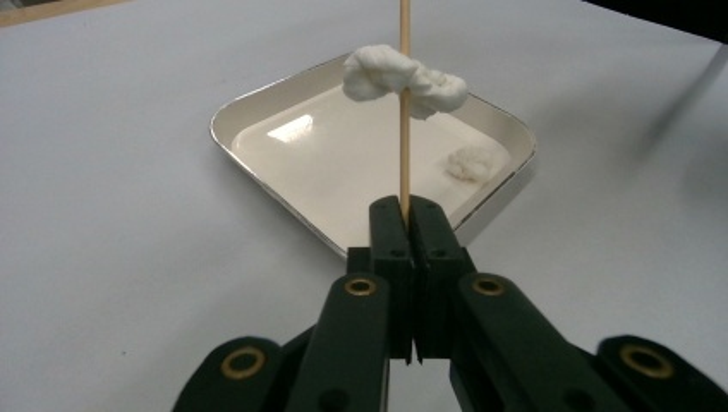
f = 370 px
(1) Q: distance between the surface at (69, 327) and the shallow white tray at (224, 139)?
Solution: 11.5 cm.
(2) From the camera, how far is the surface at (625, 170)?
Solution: 23.7 cm.
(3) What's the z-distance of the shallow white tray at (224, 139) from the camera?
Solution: 21.4 cm.
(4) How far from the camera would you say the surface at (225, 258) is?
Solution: 17.1 cm.
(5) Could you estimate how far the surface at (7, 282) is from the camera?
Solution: 15.5 cm.
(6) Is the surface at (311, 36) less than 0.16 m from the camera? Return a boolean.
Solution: False
